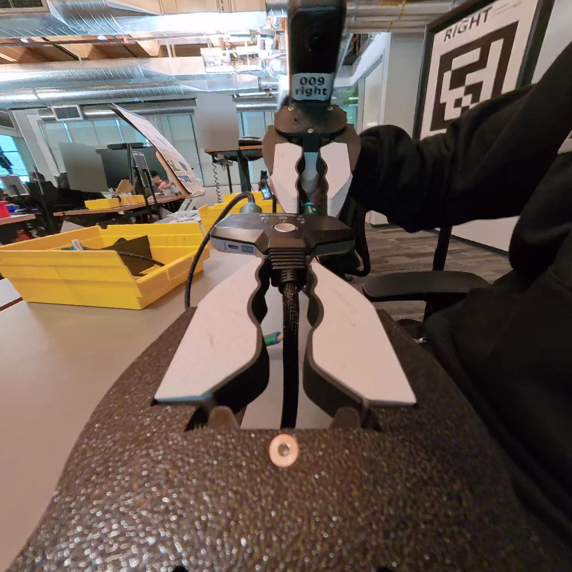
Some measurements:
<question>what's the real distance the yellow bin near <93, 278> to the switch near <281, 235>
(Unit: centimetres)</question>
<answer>Approx. 36.8 centimetres</answer>
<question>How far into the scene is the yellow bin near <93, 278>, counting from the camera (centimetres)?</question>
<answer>Approx. 37.0 centimetres</answer>
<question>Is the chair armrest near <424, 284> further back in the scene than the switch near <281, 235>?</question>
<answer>Yep</answer>
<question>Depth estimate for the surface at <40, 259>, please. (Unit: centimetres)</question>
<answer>Approx. 37.2 centimetres</answer>
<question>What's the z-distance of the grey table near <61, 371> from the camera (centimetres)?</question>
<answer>Approx. 26.7 centimetres</answer>
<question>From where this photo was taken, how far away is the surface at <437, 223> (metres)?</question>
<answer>Approx. 0.401 metres</answer>
